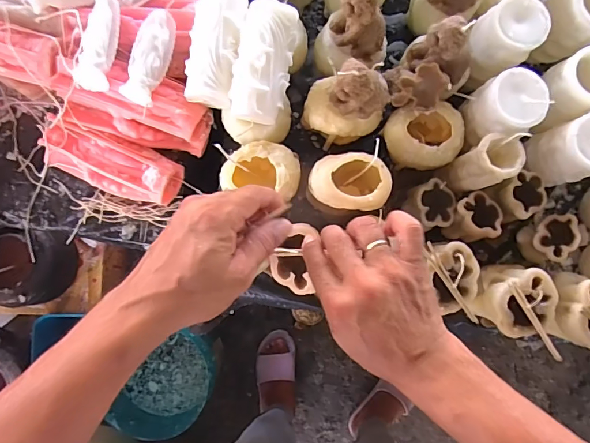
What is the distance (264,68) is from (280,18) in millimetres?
50

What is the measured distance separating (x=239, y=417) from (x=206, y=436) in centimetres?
11.3

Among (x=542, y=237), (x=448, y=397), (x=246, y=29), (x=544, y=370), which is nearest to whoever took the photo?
(x=448, y=397)

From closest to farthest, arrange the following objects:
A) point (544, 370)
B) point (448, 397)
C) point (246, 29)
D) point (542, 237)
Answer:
point (448, 397)
point (246, 29)
point (542, 237)
point (544, 370)

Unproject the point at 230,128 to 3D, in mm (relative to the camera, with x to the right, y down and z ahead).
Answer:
(-69, -99, 440)

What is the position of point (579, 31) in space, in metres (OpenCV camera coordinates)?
(0.293, -0.196, 0.433)

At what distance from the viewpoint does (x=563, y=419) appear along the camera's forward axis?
1.122m

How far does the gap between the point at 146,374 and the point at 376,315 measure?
2.774ft

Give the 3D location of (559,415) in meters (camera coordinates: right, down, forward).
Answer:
(0.704, 0.517, 1.124)

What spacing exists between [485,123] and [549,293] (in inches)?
7.21

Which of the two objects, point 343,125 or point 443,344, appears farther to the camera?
point 343,125

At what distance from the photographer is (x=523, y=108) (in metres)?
0.407

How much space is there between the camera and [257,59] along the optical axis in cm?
39.3

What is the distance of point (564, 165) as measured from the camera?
1.391ft

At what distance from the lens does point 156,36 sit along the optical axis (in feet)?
1.364

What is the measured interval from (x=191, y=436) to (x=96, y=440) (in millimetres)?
283

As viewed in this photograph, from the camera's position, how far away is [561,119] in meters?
0.441

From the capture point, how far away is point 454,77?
1.428 ft

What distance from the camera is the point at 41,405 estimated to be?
0.250 meters

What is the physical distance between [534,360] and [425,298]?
103.9 cm

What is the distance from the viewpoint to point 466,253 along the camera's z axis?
1.384 ft

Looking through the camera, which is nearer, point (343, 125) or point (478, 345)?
point (343, 125)

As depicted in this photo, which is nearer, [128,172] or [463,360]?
[463,360]
